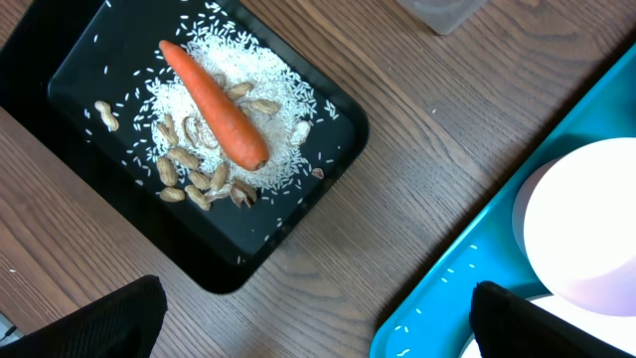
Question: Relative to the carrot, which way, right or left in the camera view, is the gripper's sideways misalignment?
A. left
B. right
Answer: B

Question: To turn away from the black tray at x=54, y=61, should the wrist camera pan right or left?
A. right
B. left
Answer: A

